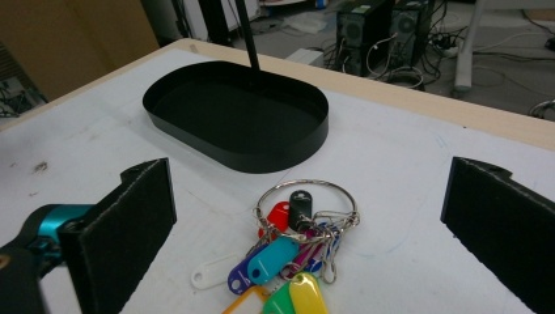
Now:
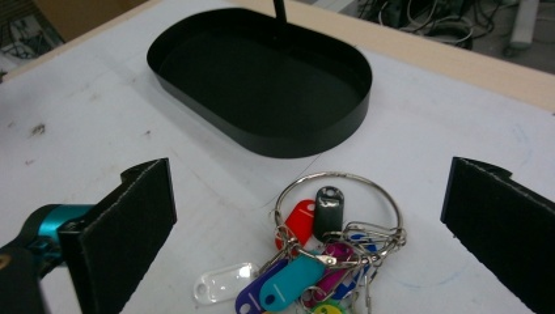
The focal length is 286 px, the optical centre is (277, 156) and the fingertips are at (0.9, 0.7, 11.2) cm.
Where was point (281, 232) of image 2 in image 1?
[262, 223]
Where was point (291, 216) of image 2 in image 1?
[270, 214]
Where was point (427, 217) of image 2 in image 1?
[377, 206]
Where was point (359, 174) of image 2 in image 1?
[323, 179]
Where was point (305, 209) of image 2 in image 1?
[282, 209]
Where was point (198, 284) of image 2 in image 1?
[195, 273]
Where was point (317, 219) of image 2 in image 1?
[291, 215]
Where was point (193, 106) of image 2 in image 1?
[184, 137]
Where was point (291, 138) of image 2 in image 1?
[267, 153]
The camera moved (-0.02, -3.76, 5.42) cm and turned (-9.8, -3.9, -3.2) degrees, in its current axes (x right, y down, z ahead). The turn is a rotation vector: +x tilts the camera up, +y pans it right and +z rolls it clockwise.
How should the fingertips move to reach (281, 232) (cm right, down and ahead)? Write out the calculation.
Same point in image 1: (262, 223)
Lens distortion: small
Corrected for the turn = (262, 223) rotated by (9.8, 3.9, 3.2) degrees = (279, 172)
Disparity in y = 172 - 232 = -60 px
Pixels from centre = 172 - 156 = 16 px
Depth = (focal length × move down - pixels from centre × move ahead) / disparity = (286 × (-3.76) - 16 × 5.42) / (-60) = (-1075.36 - 86.72) / (-60) = -1162.08 / (-60) = 19.4 cm
Right of the camera = (x - centre x) × depth / focal length = (281 - 277) × 19.4 / 286 = 0.3 cm
Down from the camera = (y - centre y) × depth / focal length = (232 - 156) × 19.4 / 286 = 5.2 cm
From the fingertips = (right, down, depth) - fingertips = (0.3, 5.2, 19.4) - (0.9, 0.7, 11.2) = (-0.6, 4.5, 8.2) cm
Is that point where the fingertips would close? no
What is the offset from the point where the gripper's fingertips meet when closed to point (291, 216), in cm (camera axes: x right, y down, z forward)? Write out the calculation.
Same point in image 1: (270, 214)
Lens distortion: small
Corrected for the turn = (270, 214) rotated by (9.8, 3.9, 3.2) degrees = (288, 164)
Disparity in y = 164 - 216 = -52 px
Pixels from centre = 164 - 156 = 8 px
Depth = (focal length × move down - pixels from centre × move ahead) / disparity = (286 × (-3.76) - 8 × 5.42) / (-52) = (-1075.36 - 43.36) / (-52) = -1118.72 / (-52) = 21.5 cm
Right of the camera = (x - centre x) × depth / focal length = (291 - 277) × 21.5 / 286 = 1.1 cm
Down from the camera = (y - centre y) × depth / focal length = (216 - 156) × 21.5 / 286 = 4.5 cm
From the fingertips = (right, down, depth) - fingertips = (1.1, 4.5, 21.5) - (0.9, 0.7, 11.2) = (0.2, 3.8, 10.3) cm
Is that point where the fingertips would close? no
